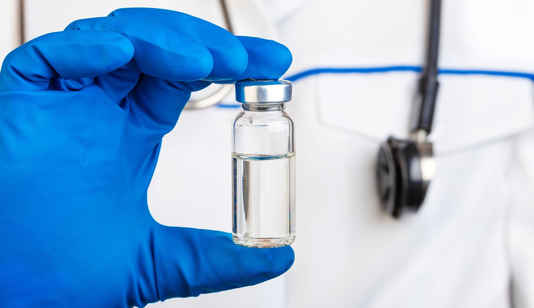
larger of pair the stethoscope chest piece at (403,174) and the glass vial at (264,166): The glass vial.
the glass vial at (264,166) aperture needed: 1.0 inches.
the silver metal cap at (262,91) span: 0.8 inches.
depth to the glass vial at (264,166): 14.1 inches.
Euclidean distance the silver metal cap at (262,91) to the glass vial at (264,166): 2.1 inches.
